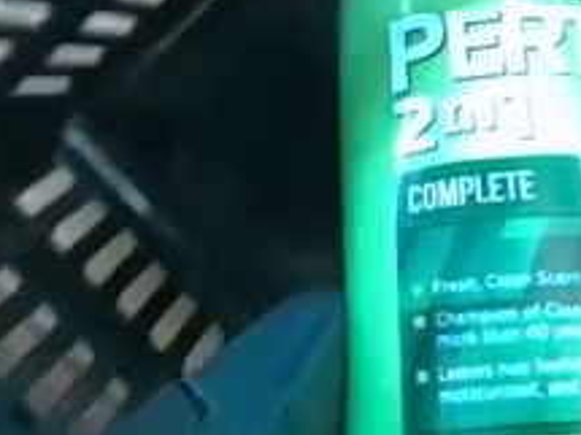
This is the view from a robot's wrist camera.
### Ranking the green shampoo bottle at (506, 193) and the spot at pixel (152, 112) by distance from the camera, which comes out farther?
The spot at pixel (152, 112)

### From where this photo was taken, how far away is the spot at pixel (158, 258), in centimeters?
14.9 cm

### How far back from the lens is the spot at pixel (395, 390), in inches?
3.4 in

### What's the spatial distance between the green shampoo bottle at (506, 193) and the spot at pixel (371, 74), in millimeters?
22 mm

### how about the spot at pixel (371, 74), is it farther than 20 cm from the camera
Nope

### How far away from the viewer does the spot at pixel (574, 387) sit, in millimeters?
79 mm

